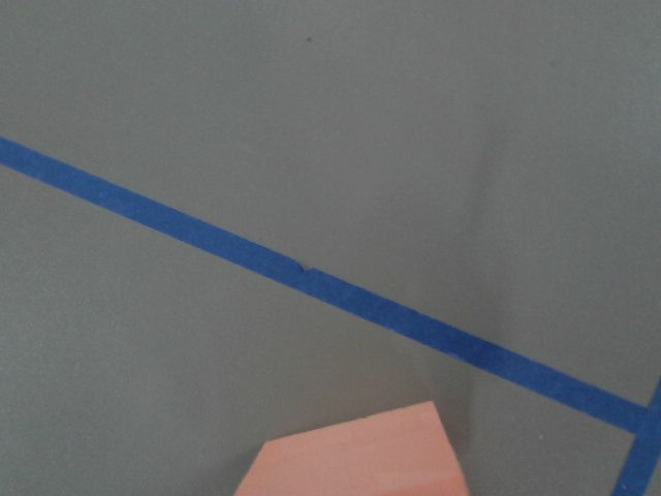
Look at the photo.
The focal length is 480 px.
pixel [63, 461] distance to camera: 18.2 cm.
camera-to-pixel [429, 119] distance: 17.2 cm.
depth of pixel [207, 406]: 17.7 cm.
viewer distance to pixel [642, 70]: 16.5 cm.
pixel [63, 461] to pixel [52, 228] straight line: 8.9 cm.
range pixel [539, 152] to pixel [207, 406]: 15.1 cm.
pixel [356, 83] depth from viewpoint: 17.4 cm.
